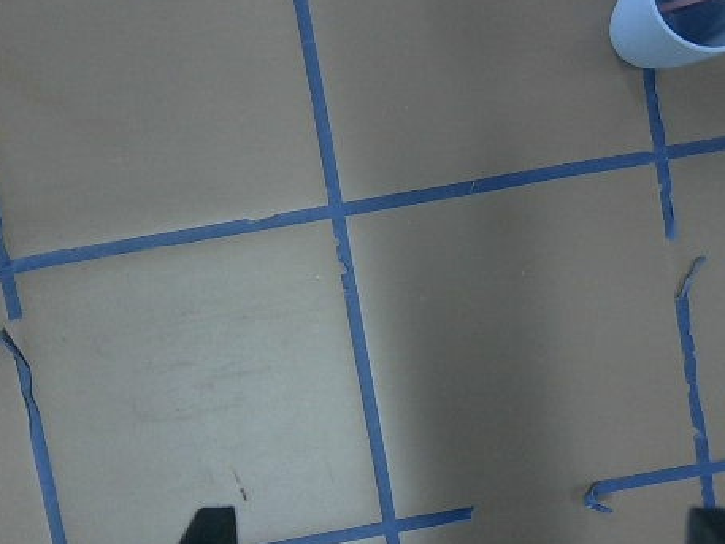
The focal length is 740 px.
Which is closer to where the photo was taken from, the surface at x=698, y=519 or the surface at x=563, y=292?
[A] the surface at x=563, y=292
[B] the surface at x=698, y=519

[B]

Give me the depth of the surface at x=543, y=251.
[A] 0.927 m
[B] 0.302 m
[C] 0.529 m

[C]

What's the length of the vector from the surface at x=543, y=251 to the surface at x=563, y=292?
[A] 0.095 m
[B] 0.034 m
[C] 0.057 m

[B]

